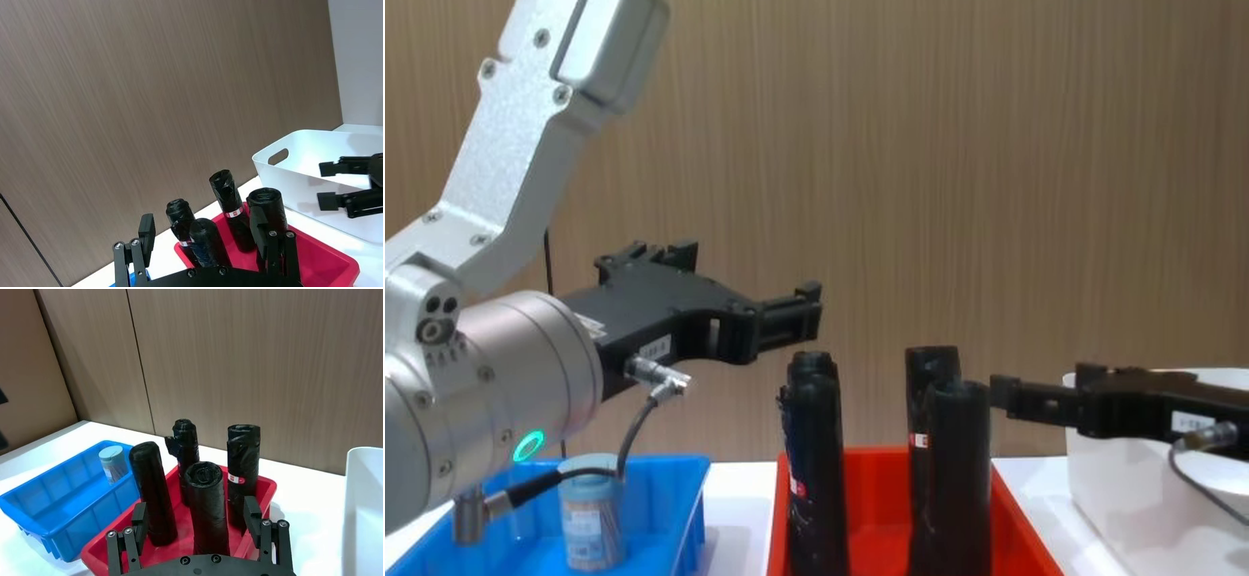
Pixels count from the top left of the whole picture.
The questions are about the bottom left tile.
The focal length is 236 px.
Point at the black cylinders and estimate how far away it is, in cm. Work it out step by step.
Pixel: (207, 508)
Opposite edges: (190, 510), (224, 507)
Apparent size = sqrt((224 - 190)**2 + (510 - 507)**2) = 34 px
True size ~ 3.7 cm
Depth = focal length * true size / apparent size = 236 * 3.7 / 34 = 25.7 cm
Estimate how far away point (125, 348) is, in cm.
64.8
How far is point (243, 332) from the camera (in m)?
0.457
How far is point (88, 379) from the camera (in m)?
0.801
